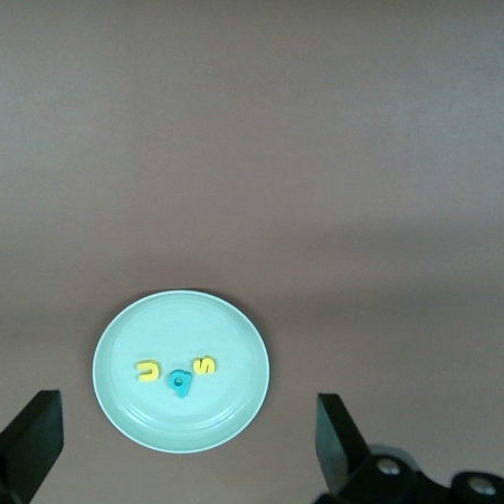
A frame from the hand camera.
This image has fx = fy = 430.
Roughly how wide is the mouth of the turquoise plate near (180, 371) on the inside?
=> 0.187 metres
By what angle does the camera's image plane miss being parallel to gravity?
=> 77°
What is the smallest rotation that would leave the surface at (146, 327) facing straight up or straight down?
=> 3°
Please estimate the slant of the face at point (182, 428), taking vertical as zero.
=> 67°
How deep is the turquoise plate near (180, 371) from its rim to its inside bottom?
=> 0.020 metres
